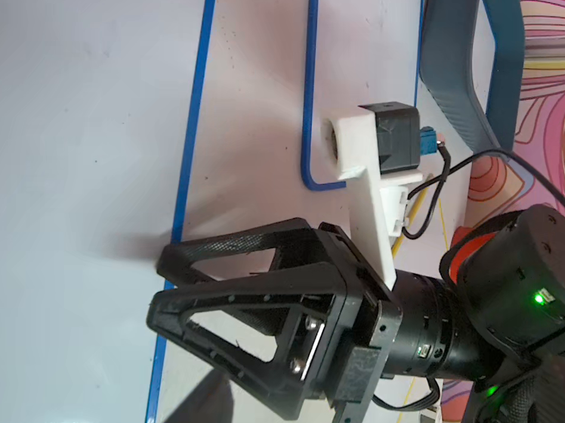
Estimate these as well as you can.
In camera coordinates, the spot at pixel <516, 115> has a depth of 65.2 cm.
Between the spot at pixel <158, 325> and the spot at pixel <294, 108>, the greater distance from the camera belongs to the spot at pixel <294, 108>.
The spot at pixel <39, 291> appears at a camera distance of 19.4 cm.
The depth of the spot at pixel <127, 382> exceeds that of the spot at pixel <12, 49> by 6.2 cm.
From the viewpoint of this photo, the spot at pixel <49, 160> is 18.7 cm away.
